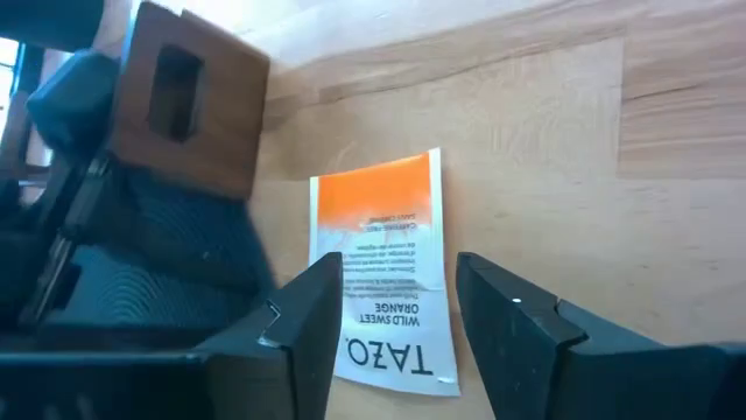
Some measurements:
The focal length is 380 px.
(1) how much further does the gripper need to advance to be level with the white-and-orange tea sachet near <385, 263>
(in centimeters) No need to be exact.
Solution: Roughly 3 cm.
